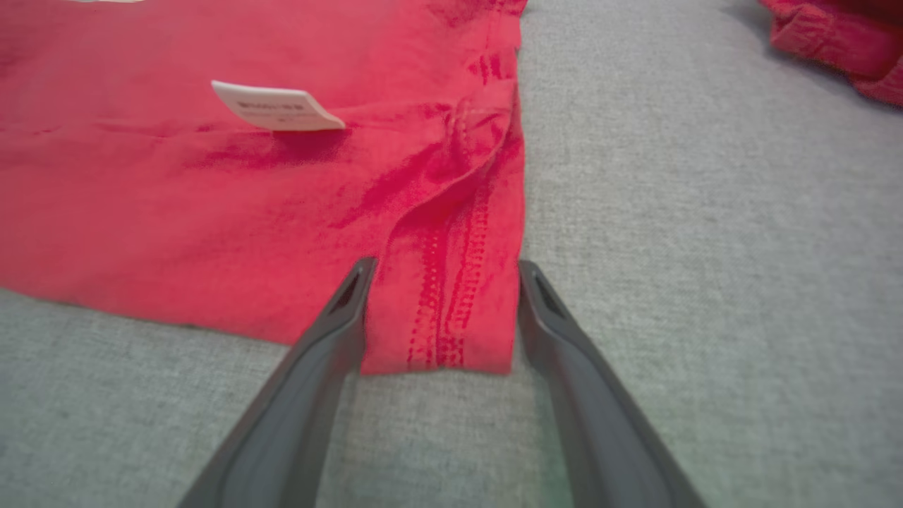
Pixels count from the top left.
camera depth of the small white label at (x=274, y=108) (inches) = 4
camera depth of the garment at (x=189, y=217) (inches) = 5
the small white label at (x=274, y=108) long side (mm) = 36
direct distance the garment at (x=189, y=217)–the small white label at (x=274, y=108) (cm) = 5
